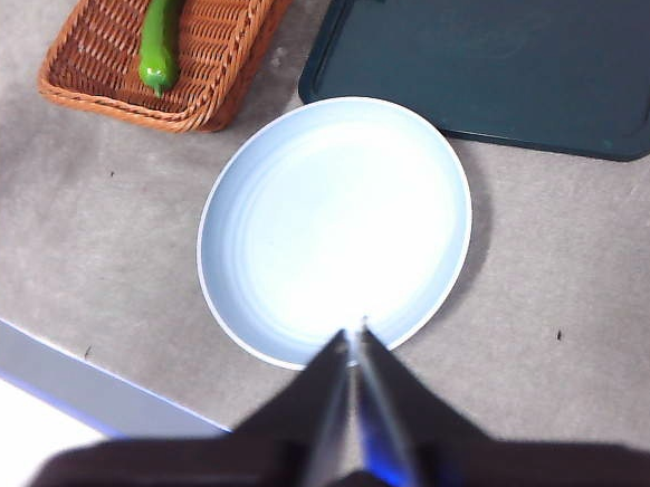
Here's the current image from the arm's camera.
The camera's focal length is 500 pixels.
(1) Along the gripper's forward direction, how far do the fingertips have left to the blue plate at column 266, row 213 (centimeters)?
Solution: 27
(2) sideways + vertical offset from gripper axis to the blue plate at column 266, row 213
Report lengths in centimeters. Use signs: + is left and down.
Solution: [+7, +5]
